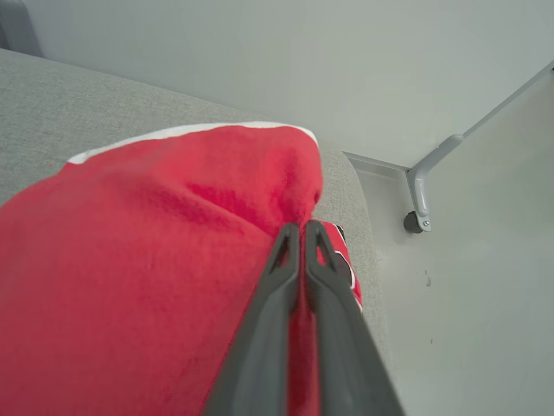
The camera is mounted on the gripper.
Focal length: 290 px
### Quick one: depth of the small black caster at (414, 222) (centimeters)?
Roughly 83.0 cm.

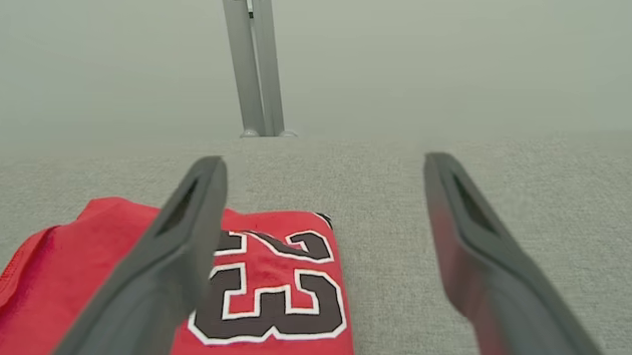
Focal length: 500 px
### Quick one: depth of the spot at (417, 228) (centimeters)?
Roughly 36.1 cm.

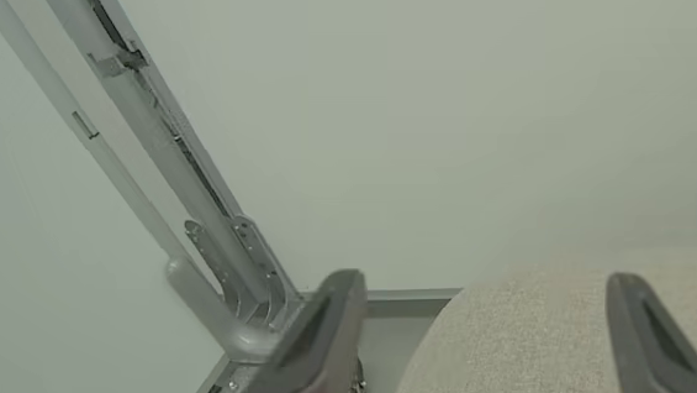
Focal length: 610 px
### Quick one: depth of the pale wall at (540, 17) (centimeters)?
Roughly 60.4 cm.

